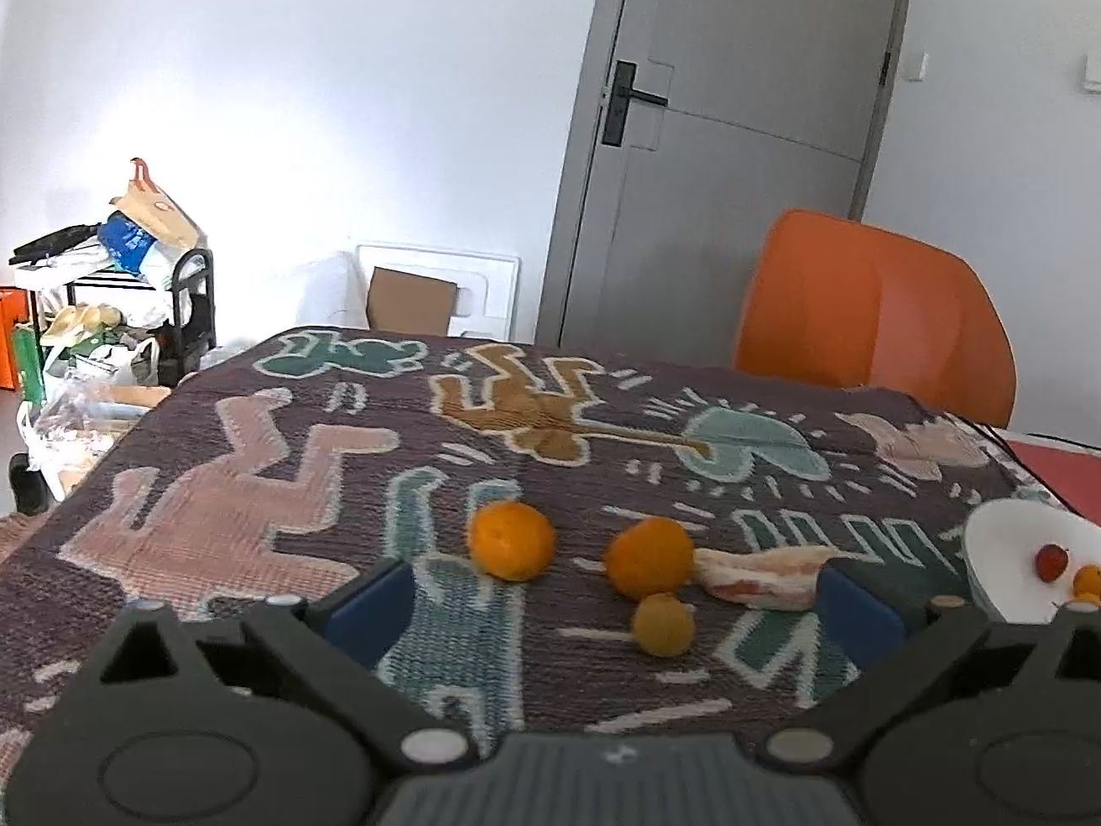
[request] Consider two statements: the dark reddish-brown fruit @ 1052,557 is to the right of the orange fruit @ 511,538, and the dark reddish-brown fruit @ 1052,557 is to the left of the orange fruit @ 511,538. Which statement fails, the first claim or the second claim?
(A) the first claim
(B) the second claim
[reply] B
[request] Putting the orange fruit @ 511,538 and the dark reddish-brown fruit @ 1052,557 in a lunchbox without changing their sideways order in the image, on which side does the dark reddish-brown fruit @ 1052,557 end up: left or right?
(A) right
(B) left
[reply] A
